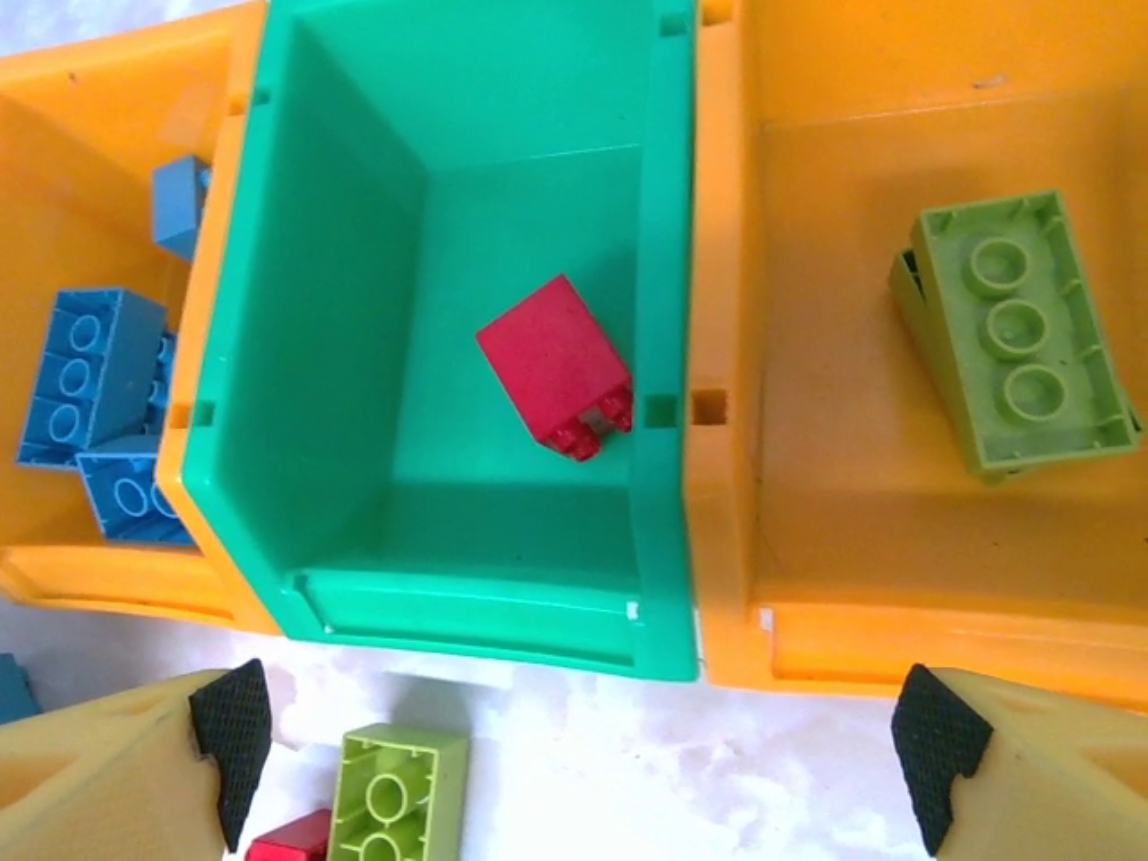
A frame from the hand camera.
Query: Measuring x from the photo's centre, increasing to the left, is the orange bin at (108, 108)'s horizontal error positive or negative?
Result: Positive.
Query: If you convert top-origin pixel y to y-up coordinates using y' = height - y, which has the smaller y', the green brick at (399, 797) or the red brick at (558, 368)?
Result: The green brick.
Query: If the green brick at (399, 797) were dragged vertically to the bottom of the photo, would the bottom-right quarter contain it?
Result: No.
